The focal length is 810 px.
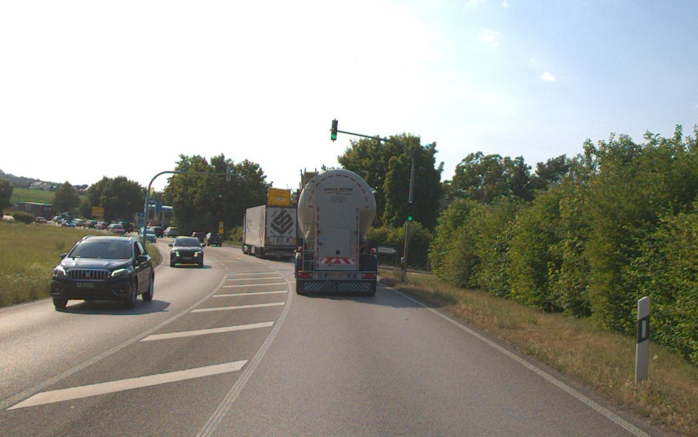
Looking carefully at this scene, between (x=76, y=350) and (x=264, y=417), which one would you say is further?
(x=76, y=350)

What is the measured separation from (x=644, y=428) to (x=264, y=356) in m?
5.70

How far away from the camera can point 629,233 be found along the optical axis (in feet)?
48.0

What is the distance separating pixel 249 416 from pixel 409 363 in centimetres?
385

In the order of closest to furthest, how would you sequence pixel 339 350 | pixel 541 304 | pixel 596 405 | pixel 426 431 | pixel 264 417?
1. pixel 426 431
2. pixel 264 417
3. pixel 596 405
4. pixel 339 350
5. pixel 541 304

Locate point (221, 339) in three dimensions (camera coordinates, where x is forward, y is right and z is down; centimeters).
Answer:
(1308, -205, 186)

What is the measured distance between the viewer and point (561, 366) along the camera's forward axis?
1032 centimetres

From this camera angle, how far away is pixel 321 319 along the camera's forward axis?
16.9 meters

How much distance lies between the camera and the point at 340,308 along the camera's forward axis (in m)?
19.9

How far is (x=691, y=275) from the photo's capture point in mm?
12276

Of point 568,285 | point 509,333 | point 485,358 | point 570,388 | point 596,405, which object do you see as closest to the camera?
point 596,405

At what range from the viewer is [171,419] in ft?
23.6

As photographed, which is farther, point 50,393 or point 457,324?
point 457,324

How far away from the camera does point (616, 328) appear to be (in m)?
15.3

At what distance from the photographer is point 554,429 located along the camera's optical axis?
6.93 meters

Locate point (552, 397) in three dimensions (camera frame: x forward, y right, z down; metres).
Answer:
(8.37, 2.13, 1.77)

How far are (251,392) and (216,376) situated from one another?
1.18 metres

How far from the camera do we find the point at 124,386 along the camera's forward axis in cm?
868

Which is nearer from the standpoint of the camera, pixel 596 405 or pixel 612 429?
pixel 612 429

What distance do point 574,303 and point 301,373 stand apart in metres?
10.3

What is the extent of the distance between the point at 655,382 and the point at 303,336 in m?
6.74

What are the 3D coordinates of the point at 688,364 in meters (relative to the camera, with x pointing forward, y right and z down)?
(11.33, 4.81, 1.96)

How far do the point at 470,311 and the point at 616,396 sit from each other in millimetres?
10596
